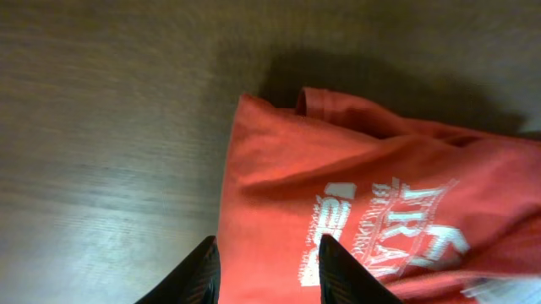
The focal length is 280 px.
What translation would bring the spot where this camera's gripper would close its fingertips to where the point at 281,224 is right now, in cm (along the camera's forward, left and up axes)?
(5.5, -0.7, -0.6)

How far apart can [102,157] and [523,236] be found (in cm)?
26.1

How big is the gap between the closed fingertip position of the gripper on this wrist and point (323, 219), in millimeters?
58

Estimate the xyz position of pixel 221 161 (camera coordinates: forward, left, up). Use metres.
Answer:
(0.195, 0.036, -0.007)

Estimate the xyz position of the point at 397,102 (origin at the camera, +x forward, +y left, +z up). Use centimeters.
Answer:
(17.8, -8.2, 3.2)

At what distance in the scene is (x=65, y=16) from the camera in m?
0.163

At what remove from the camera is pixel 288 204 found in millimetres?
145

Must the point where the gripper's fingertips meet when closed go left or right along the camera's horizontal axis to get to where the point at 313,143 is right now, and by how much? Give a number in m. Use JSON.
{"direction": "right", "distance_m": 0.022}

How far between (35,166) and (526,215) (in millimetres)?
312

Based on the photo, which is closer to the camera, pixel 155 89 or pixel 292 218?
pixel 292 218

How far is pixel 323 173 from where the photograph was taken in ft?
0.477

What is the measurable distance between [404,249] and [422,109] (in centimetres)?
9.0

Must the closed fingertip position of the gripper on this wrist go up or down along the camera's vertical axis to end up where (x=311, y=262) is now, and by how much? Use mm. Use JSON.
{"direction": "down", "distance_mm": 31}

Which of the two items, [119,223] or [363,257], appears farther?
[119,223]

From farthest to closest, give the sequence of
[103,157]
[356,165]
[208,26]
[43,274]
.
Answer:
[43,274] → [103,157] → [208,26] → [356,165]

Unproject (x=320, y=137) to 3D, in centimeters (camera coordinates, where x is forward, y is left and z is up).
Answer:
(14.0, -2.5, 0.8)

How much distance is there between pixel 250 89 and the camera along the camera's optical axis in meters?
0.177

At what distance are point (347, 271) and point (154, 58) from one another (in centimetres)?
16.4

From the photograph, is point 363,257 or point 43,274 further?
point 43,274

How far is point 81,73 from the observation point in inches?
6.87

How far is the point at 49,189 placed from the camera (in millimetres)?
204

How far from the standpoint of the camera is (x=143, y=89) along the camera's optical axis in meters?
0.177

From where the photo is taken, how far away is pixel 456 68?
171 millimetres

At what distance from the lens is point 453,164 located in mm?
138

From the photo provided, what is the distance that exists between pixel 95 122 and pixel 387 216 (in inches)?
7.64

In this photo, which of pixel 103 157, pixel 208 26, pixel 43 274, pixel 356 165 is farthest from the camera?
pixel 43 274

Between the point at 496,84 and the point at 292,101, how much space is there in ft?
0.430
